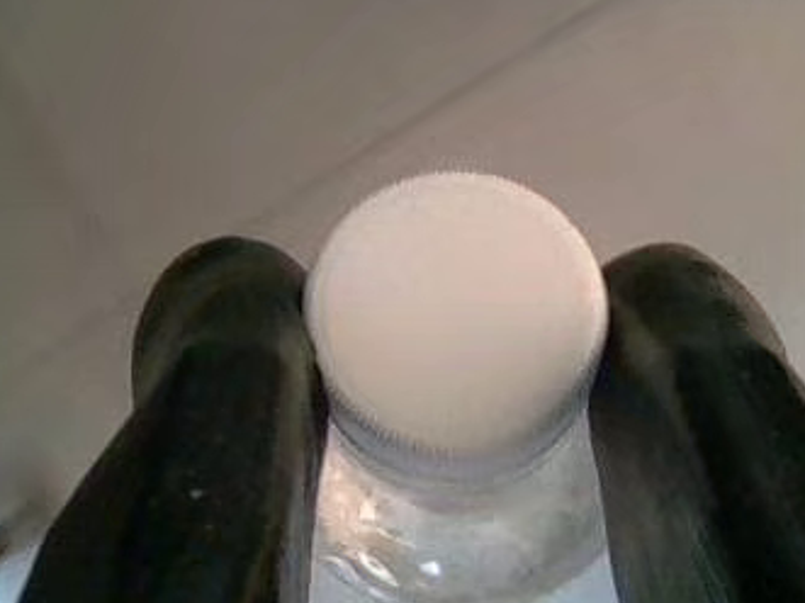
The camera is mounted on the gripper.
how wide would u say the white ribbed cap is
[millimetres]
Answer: 26
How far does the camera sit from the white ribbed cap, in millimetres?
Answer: 89
